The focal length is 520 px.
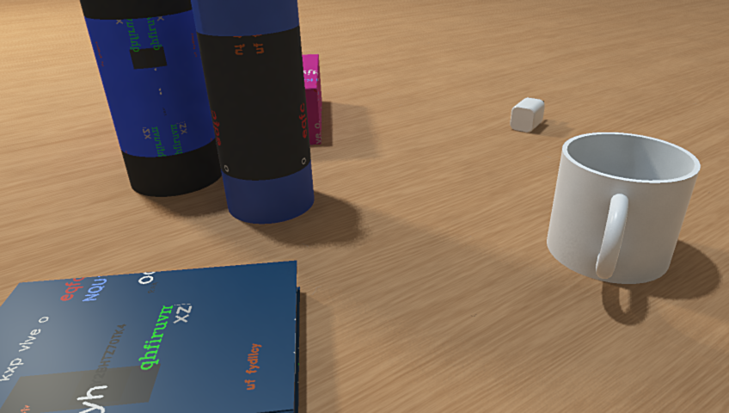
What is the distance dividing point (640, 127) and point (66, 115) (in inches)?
28.35

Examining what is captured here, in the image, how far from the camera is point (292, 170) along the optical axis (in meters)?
0.415

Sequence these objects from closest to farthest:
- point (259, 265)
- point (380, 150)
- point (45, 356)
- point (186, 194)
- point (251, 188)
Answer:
point (45, 356) < point (259, 265) < point (251, 188) < point (186, 194) < point (380, 150)

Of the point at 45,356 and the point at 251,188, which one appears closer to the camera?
the point at 45,356

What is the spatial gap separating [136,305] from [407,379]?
16.4 centimetres

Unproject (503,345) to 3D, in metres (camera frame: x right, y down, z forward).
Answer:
(0.080, 0.080, 0.299)

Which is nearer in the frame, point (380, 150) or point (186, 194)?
point (186, 194)

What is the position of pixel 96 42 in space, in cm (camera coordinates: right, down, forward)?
(-21.6, -13.2, 41.6)

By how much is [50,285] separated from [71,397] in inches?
4.14

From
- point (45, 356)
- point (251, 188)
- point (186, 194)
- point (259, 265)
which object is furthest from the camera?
point (186, 194)

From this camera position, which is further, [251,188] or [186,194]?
[186,194]

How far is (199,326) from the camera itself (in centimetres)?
28.7

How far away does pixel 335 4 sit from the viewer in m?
1.515

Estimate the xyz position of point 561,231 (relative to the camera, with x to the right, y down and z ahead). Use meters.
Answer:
(0.138, 0.017, 0.360)

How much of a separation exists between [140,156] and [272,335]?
258 millimetres

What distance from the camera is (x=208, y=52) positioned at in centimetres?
36.8

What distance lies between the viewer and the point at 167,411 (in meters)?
0.237

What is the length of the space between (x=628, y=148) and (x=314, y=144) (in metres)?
0.318

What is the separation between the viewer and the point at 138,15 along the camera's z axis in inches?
15.75

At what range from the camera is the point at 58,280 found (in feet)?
1.075

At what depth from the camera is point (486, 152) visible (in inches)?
21.35

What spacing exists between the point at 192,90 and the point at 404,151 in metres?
0.221

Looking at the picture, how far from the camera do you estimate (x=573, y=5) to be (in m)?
1.379
